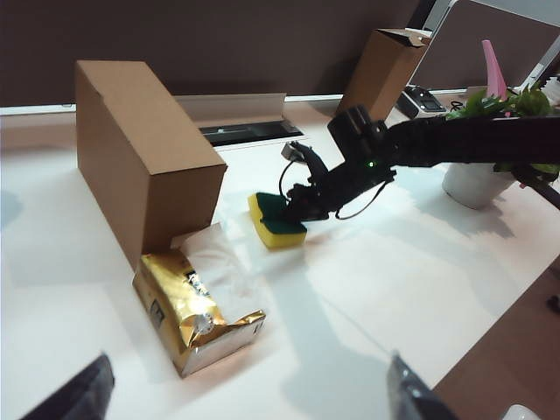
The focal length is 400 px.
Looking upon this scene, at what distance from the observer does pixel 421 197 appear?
0.93 meters

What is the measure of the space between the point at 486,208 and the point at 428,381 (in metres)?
0.60

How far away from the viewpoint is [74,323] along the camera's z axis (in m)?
0.44

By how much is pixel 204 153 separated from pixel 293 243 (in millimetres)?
253

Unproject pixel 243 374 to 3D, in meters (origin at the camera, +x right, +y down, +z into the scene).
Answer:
(-0.051, 0.189, 0.463)

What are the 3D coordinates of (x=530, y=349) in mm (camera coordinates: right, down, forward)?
(1135, 646, 1861)

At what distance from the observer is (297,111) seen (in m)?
1.05

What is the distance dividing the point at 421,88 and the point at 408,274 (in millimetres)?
905

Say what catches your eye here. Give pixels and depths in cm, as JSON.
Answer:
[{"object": "potted plant", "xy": [470, 183], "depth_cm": 92.6}]

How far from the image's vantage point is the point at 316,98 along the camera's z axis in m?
1.14

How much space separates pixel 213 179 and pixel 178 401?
9.44 inches

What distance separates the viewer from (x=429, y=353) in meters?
0.58

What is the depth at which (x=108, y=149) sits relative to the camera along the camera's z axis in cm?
47.8

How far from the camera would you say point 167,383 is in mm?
425

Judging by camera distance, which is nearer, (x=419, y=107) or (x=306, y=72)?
(x=306, y=72)

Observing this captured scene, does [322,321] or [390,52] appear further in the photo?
[390,52]

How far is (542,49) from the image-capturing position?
1.78 m
